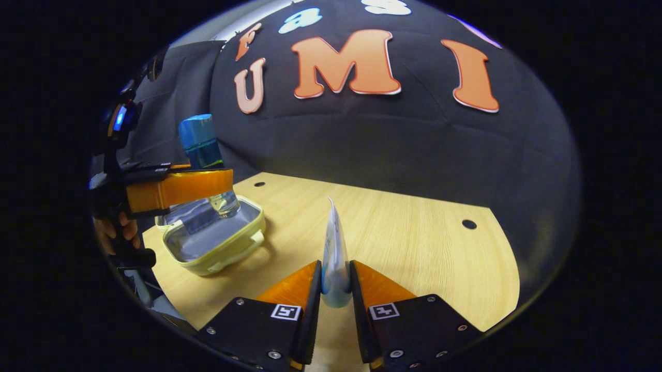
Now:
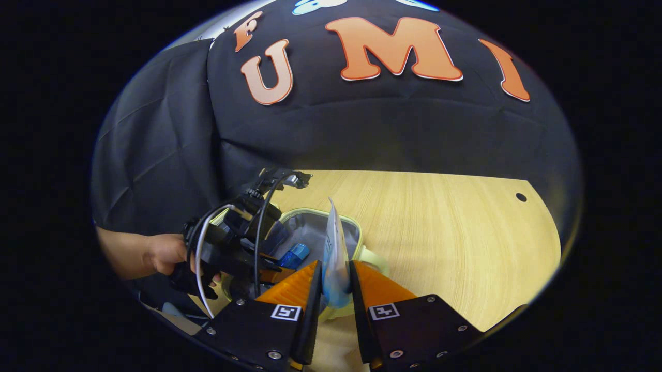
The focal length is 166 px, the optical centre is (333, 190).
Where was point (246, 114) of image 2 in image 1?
[231, 119]
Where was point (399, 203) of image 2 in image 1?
[321, 208]
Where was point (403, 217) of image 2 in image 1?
[316, 219]
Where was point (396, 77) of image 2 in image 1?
[336, 94]
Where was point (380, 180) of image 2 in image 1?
[321, 187]
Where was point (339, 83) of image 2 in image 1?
[294, 100]
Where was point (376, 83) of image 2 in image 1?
[320, 100]
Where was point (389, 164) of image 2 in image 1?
[331, 174]
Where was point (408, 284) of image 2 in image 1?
[284, 271]
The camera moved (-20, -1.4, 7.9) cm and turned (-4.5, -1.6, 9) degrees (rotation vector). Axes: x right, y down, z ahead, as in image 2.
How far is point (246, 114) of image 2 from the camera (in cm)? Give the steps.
Match in image 1: (231, 119)
Lens distortion: too large to triangulate
Depth by eye: about 58.9 cm
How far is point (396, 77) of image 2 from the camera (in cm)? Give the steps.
Match in image 1: (336, 94)
Lens distortion: too large to triangulate
Depth by eye: about 32.5 cm
